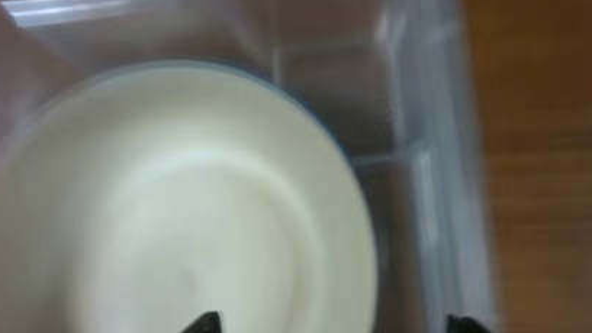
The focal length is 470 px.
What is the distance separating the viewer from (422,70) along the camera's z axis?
0.863 feet

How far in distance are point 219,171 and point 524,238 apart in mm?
165

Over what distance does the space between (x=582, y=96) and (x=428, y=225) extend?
11.0 centimetres

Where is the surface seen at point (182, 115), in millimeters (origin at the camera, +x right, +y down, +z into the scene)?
(-55, -25, 239)

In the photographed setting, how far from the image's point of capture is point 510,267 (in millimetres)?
241

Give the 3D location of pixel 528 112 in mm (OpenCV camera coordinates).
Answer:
(129, -30, 247)

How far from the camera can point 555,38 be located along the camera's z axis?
0.248m

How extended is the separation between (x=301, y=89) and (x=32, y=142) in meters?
0.138

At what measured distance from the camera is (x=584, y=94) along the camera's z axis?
0.792 feet

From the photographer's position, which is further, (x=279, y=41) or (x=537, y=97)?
(x=279, y=41)

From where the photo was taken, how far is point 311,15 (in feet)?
0.924

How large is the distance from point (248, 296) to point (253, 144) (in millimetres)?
79

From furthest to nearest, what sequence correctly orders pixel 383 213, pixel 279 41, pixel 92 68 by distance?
pixel 92 68
pixel 279 41
pixel 383 213

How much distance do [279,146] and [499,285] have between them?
138mm

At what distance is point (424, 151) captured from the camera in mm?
258

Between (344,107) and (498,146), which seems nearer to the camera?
(498,146)

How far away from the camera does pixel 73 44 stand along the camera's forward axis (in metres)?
0.317

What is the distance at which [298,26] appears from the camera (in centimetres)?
28.3

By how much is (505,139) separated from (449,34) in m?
0.069

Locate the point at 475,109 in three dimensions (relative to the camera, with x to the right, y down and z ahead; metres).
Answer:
(0.101, -0.032, 0.254)

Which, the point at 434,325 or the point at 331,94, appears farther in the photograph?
the point at 331,94

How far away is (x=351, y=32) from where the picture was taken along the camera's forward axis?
0.275 metres

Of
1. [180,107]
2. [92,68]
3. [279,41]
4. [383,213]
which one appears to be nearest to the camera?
[180,107]
